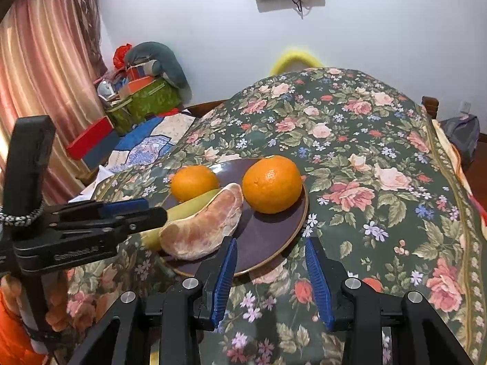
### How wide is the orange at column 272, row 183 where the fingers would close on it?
6.4 cm

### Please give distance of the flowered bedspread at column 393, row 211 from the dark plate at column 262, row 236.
14.9 cm

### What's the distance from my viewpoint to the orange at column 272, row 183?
21.2 cm

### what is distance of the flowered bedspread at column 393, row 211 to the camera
21.1 cm

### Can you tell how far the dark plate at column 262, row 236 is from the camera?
22.0 cm

